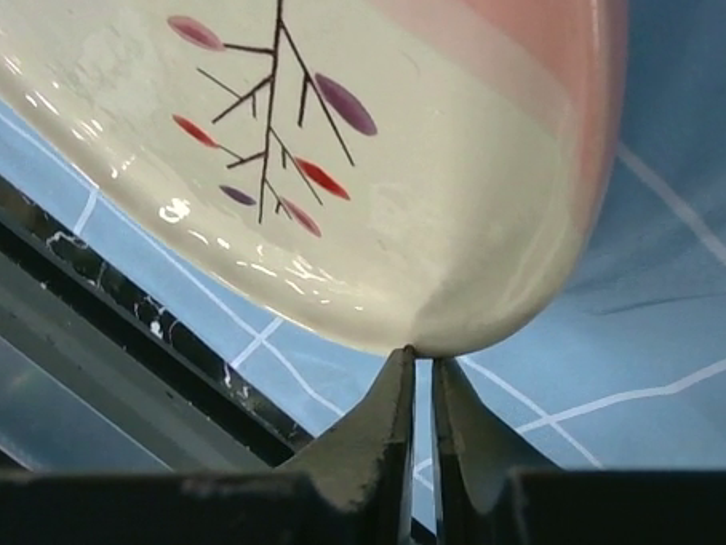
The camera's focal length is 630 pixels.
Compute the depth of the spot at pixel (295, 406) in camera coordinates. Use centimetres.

27.2 cm

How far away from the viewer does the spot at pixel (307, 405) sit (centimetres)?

26.6 cm

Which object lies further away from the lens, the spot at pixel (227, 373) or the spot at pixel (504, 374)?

The spot at pixel (227, 373)

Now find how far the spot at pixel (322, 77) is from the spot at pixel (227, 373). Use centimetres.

19.4 cm

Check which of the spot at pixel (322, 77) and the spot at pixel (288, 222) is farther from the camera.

The spot at pixel (288, 222)

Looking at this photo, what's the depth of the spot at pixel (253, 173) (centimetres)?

16.0 cm

